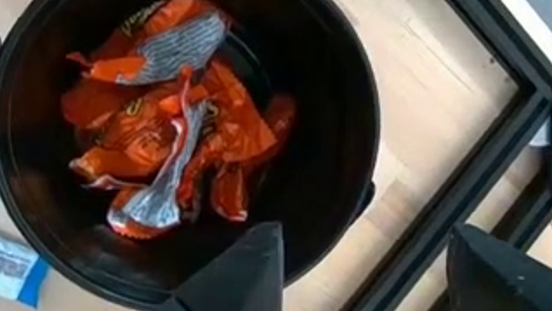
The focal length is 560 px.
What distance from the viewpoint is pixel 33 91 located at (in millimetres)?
234

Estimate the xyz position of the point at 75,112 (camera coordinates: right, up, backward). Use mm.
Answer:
(-92, 20, -271)

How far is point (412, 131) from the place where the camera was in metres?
0.366

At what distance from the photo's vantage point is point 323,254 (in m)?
0.237

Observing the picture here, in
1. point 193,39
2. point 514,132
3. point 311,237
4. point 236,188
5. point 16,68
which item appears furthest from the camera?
point 514,132

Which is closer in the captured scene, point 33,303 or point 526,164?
point 33,303

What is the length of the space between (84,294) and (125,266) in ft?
0.335

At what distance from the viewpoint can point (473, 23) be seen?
362mm

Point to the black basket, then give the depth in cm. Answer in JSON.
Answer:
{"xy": [18, 42], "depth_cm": 19.8}

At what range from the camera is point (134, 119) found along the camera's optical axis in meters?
0.258

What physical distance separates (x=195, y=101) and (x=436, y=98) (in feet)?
0.567

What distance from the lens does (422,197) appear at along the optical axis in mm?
374

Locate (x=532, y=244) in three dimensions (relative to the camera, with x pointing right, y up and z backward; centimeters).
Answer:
(17.9, -6.2, -37.9)

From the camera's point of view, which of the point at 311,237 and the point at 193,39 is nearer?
the point at 311,237

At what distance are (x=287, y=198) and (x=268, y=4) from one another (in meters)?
0.097

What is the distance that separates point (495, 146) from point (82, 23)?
260 millimetres

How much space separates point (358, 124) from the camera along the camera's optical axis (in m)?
0.246

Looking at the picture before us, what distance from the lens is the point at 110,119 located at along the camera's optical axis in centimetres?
26.6
